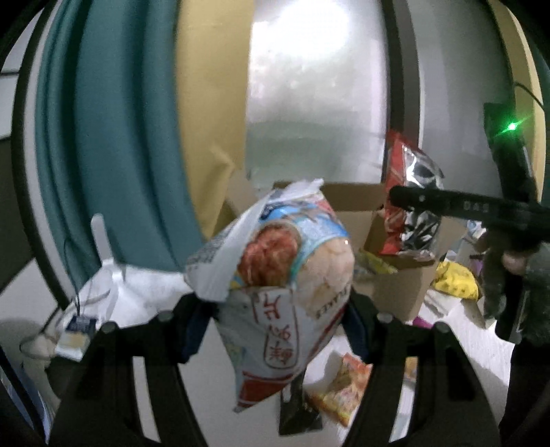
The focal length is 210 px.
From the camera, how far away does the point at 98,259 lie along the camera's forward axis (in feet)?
1.220

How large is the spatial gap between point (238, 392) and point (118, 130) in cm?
36.8

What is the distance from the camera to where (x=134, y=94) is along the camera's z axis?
8.84 inches

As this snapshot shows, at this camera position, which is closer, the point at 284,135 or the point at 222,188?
the point at 222,188

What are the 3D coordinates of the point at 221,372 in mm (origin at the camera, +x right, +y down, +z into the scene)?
(-70, 201, 228)

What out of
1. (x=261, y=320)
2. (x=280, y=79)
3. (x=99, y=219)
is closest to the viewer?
(x=261, y=320)

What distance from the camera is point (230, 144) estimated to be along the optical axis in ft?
1.095

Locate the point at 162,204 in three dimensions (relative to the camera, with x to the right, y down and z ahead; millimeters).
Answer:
(-182, -31, 314)

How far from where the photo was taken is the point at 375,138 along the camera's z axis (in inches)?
17.68

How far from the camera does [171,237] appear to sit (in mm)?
357

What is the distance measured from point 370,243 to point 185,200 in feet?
1.428

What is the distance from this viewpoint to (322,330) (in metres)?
0.081

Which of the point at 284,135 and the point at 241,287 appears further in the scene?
the point at 284,135

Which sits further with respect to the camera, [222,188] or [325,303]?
[222,188]

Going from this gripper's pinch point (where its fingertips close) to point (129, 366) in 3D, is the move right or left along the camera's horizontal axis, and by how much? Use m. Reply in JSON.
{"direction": "left", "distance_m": 0.057}

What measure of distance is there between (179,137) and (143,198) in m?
0.128

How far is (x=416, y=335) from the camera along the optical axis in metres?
0.063

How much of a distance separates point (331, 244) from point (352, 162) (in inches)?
17.82

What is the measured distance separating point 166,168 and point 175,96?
4.21 inches

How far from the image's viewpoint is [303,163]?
18.15 inches

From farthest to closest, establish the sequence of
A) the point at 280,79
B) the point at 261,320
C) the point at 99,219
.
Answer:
the point at 280,79 > the point at 99,219 > the point at 261,320

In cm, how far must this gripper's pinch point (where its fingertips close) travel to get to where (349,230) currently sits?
39.0

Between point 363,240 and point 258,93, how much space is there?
0.422m

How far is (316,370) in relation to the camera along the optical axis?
0.237 metres

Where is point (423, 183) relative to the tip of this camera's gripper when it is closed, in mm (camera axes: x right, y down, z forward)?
(134, -70, 22)

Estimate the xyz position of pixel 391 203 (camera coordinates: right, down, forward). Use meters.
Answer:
(0.105, -0.017, 0.168)

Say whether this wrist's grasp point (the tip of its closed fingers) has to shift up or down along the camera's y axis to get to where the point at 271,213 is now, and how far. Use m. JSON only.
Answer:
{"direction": "up", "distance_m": 0.039}
